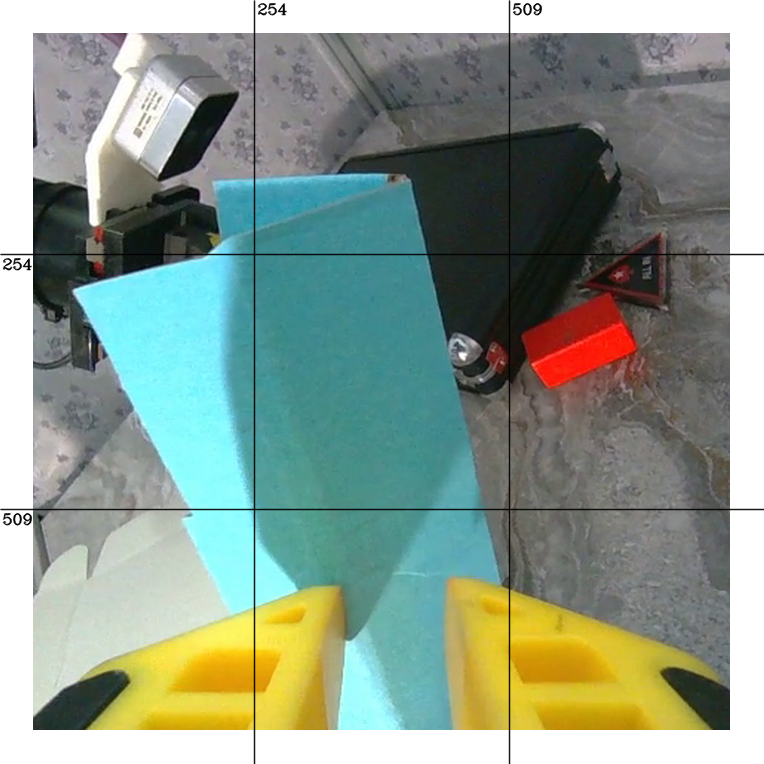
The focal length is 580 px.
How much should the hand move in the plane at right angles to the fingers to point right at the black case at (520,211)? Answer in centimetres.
right: 9.0 cm, then up: 1.4 cm
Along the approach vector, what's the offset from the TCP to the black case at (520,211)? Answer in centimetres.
~33.6 cm
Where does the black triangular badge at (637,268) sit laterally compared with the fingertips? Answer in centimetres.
right: 16.6 cm
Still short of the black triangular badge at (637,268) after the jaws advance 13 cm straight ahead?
yes
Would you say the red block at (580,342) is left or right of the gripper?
right
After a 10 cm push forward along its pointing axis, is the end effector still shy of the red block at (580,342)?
yes
